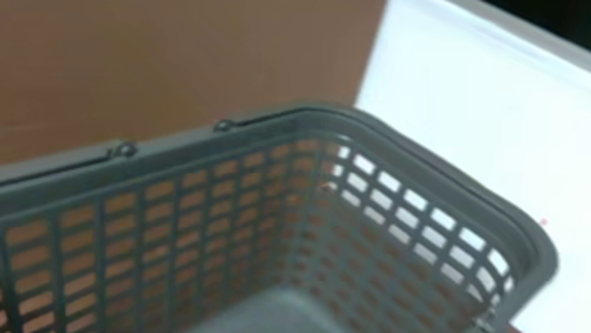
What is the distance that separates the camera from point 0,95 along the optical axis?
50.1cm

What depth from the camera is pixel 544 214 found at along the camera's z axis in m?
0.694

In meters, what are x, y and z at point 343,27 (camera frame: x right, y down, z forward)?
(0.069, -0.192, 0.776)

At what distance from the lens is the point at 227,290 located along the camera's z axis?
614 mm

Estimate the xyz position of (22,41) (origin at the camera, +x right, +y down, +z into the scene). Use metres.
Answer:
(-0.231, -0.105, 0.491)

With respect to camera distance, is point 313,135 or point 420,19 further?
point 420,19

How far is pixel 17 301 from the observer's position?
0.411m

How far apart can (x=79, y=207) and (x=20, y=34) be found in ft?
0.566

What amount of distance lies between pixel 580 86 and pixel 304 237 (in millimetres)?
373

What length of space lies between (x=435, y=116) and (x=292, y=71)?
0.703 ft

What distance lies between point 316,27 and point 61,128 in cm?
34.6

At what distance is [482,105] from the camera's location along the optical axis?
0.724 m

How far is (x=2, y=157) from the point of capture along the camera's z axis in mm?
529

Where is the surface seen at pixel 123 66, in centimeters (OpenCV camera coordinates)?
(-17.0, -9.9, 56.9)

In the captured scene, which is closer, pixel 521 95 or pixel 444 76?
pixel 521 95

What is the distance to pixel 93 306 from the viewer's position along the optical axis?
0.471 m

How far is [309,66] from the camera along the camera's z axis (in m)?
0.767

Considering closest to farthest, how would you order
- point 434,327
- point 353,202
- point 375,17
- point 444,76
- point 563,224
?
point 434,327
point 353,202
point 563,224
point 444,76
point 375,17

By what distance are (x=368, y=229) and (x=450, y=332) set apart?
142 millimetres

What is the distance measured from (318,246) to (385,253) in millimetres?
93

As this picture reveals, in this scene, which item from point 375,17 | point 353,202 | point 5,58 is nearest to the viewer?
point 5,58

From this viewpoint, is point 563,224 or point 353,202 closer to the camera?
point 353,202

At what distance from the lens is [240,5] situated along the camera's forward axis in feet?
2.069
